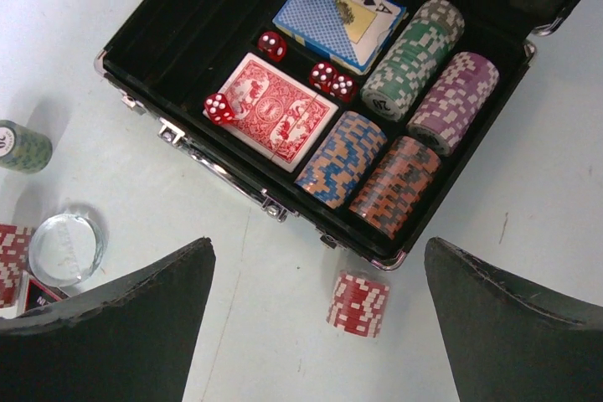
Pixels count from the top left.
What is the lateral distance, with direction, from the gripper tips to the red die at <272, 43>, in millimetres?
left 37 mm
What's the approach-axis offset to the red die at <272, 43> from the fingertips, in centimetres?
20.7 cm
